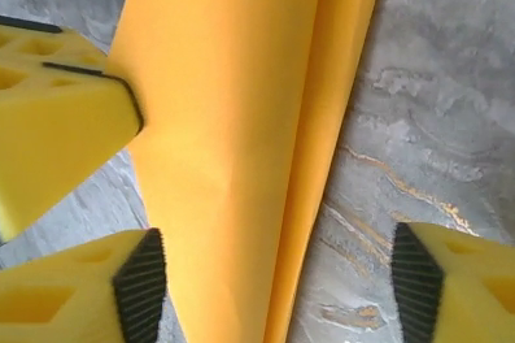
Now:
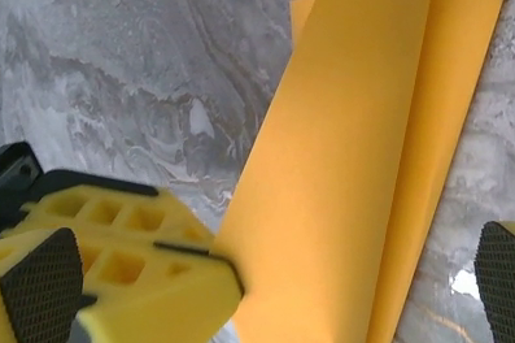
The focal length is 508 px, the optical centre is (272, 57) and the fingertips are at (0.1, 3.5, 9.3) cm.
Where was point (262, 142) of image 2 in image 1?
out of view
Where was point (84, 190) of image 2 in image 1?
out of view
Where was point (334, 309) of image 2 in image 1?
[240, 146]
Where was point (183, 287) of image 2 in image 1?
[63, 96]
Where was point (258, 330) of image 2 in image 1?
[158, 171]
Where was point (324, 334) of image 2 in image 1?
[230, 175]
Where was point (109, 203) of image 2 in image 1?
[3, 35]
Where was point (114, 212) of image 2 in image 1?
[6, 41]
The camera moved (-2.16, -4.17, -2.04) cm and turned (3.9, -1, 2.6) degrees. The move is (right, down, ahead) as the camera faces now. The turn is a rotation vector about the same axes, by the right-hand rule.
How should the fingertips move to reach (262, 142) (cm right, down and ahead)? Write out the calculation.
Same point in image 1: out of view, so can't triangulate
Depth by eye ≈ 12.4 cm
Right of the camera = (x − centre x) × depth ÷ focal length = (262 − 272) × 12.4 ÷ 508 = -0.2 cm
Down from the camera = (y − centre y) × depth ÷ focal length = (142 − 57) × 12.4 ÷ 508 = 2.1 cm
Offset = (right, down, depth) − fingertips = (-0.2, 2.1, 12.4) − (0.1, 3.5, 9.3) = (-0.3, -1.4, 3.1) cm
Between the fingers? no
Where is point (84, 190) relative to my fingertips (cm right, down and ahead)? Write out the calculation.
Same point in image 1: out of view, so can't triangulate
Depth by eye ≈ 15.9 cm
Right of the camera = (x − centre x) × depth ÷ focal length = (84 − 272) × 15.9 ÷ 508 = -5.9 cm
Down from the camera = (y − centre y) × depth ÷ focal length = (190 − 57) × 15.9 ÷ 508 = 4.2 cm
Offset = (right, down, depth) − fingertips = (-5.9, 4.2, 15.9) − (0.1, 3.5, 9.3) = (-6.0, 0.7, 6.6) cm
Between the fingers? no
